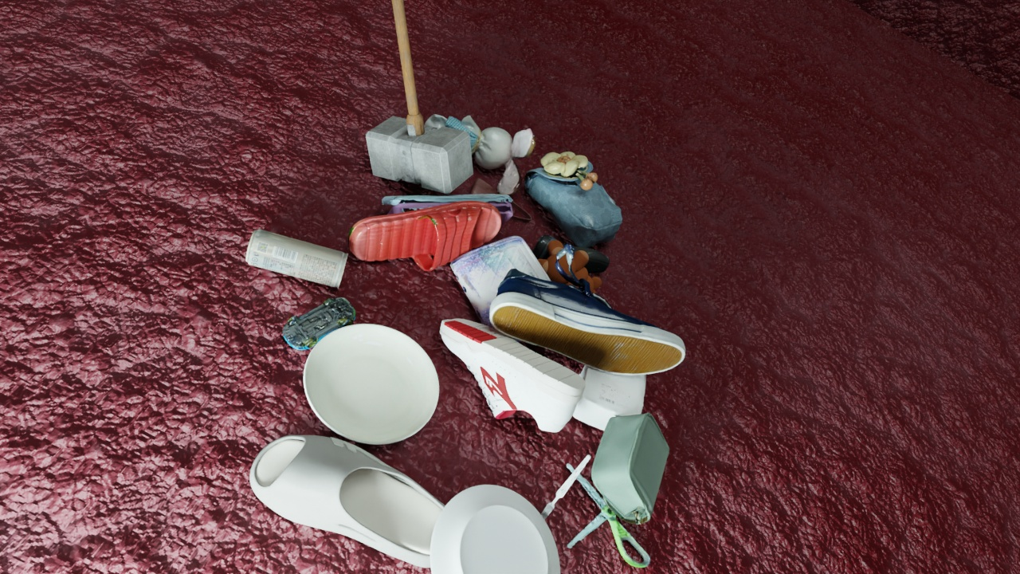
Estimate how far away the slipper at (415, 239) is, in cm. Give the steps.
Edges: (350, 250), (502, 224)
Real size across the line of sight ≈ 24.0 cm
Apparent size = √((502 - 350)² + (250 - 224)²) = 154 px
Focal length ≈ 730 px
Depth = focal length × real size / apparent size = 730 × 24.0 / 154 = 113.8 cm
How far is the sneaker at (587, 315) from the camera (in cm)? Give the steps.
Edges: (497, 289), (683, 360)
Real size across the line of sight ≈ 29.4 cm
Apparent size = √((683 - 497)² + (360 - 289)²) = 199 px
Depth = focal length × real size / apparent size = 730 × 29.4 / 199 = 107.8 cm
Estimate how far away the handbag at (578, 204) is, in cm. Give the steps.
Edges: (540, 167), (607, 242)
Real size across the line of sight ≈ 18.1 cm
Apparent size = √((607 - 540)² + (242 - 167)²) = 101 px
Depth = focal length × real size / apparent size = 730 × 18.1 / 101 = 130.8 cm
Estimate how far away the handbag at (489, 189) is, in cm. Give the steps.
Edges: (472, 185), (532, 217)
Real size across the line of sight ≈ 12.1 cm
Apparent size = √((532 - 472)² + (217 - 185)²) = 68 px
Depth = focal length × real size / apparent size = 730 × 12.1 / 68 = 129.9 cm
